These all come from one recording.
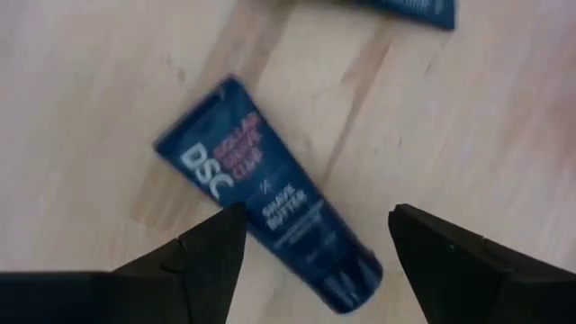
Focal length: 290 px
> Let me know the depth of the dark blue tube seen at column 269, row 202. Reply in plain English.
Its depth is about 11.1 cm.
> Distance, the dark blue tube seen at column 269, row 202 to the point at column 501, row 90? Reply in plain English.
Approximately 12.8 cm.
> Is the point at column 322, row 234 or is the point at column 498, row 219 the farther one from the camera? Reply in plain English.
The point at column 498, row 219 is further.
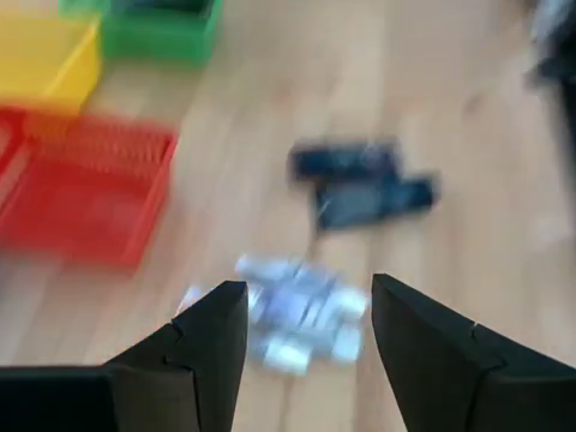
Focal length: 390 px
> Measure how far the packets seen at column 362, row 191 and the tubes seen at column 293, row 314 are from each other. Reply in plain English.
They're about 11.8 cm apart.
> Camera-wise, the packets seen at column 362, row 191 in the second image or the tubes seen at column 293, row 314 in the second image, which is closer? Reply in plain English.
It's the tubes.
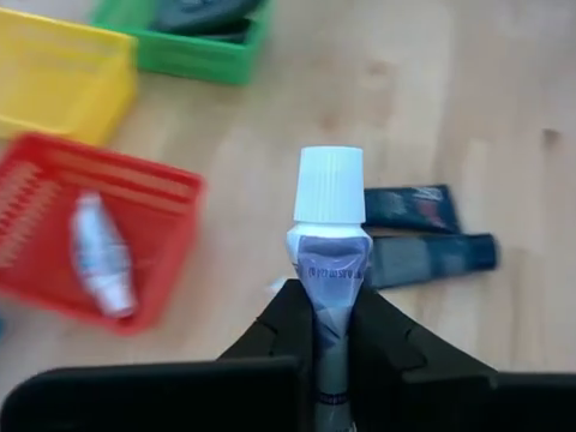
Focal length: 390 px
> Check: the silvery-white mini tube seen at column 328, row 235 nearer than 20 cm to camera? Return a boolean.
true
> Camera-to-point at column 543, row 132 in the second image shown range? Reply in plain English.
Maybe 40.2 cm.
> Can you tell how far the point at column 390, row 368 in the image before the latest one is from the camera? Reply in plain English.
Looks like 9.3 cm.
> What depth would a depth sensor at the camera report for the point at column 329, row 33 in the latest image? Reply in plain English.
That's 41.6 cm.
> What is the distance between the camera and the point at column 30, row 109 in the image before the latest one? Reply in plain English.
Somewhere near 28.9 cm.
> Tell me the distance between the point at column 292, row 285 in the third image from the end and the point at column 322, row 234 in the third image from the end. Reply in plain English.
About 4.0 cm, straight-line.
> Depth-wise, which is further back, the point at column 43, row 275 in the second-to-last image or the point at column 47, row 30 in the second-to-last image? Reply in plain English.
It's the point at column 47, row 30 in the second-to-last image.
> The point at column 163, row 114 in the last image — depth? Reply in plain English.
Its depth is about 36.6 cm.
